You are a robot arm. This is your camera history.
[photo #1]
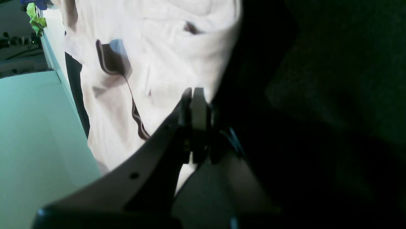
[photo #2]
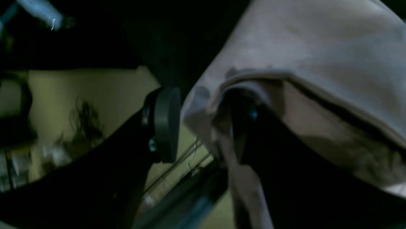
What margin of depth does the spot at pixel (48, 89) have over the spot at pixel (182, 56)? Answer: ~1969 mm
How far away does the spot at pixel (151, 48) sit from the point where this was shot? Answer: ~232 mm
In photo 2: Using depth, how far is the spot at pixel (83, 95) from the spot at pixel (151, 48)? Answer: ~1860 mm
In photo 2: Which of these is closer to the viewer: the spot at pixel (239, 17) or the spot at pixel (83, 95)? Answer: the spot at pixel (239, 17)
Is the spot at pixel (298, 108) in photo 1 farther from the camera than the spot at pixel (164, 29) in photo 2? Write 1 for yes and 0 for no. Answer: 0
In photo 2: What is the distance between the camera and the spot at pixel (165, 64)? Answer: ~226 mm
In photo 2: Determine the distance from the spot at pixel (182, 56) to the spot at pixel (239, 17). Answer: ~78 mm
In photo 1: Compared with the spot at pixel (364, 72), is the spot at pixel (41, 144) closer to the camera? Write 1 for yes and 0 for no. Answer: 0
